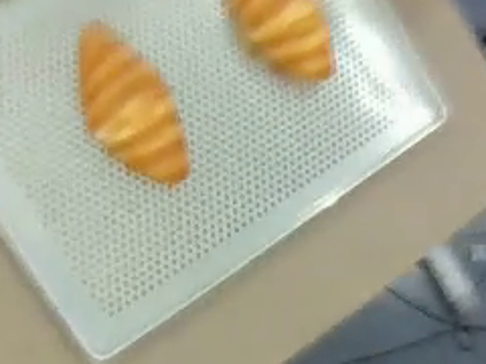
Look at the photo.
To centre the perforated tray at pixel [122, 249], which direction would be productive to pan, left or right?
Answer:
Left.
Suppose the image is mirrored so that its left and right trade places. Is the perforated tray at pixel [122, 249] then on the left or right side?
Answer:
Right.
